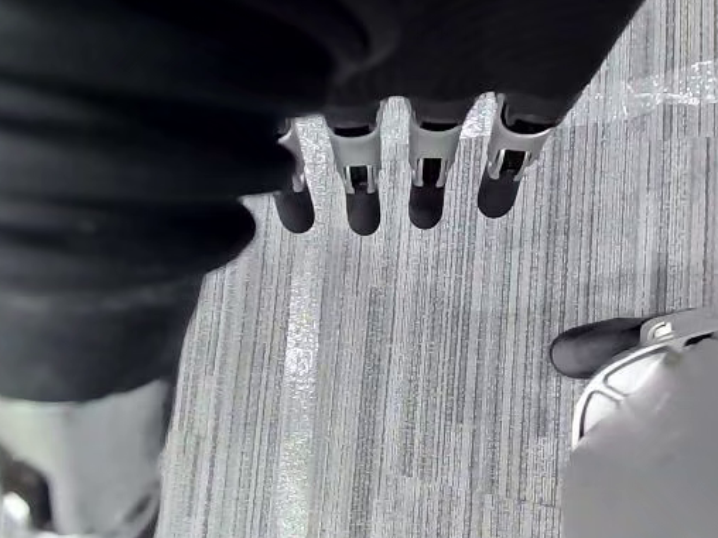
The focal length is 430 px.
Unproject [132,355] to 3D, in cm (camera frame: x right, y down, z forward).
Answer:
(-3.4, 1.3, 6.3)

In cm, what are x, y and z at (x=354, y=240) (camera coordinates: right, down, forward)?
(-0.7, -4.1, 63.5)

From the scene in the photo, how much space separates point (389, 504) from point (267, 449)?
0.653ft

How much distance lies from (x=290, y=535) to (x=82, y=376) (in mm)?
679

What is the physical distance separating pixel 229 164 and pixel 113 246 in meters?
0.019

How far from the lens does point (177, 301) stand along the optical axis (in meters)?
0.065

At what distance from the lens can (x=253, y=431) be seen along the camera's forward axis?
650 millimetres

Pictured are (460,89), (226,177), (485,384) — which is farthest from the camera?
(485,384)

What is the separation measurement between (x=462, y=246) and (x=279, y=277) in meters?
0.283

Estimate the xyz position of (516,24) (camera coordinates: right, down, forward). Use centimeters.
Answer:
(2.4, -3.7, 6.8)

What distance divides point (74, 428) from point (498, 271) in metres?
0.557

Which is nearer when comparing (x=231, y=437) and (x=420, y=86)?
(x=420, y=86)

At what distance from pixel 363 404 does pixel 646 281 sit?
1.289 ft

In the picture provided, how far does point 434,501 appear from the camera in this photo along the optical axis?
559mm

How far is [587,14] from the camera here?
0.067 metres

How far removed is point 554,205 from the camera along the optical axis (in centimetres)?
56.0

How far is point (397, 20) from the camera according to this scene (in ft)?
0.212

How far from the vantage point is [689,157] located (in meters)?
0.526

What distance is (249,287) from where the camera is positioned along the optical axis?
684mm

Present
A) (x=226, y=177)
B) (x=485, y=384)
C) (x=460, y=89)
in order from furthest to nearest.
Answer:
(x=485, y=384), (x=460, y=89), (x=226, y=177)

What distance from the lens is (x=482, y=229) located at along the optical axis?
22.92 inches

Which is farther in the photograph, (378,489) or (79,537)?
(378,489)

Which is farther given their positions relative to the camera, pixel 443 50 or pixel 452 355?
pixel 452 355
